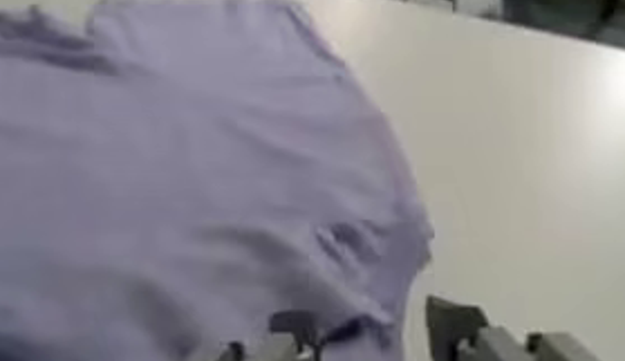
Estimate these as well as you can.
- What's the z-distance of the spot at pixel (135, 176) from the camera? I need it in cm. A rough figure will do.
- Approx. 38 cm.
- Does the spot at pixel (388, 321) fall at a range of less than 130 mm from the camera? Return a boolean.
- False
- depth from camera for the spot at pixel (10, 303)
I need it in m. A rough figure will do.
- Approx. 0.30 m.
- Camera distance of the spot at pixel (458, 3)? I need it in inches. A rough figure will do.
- Approx. 89 in.
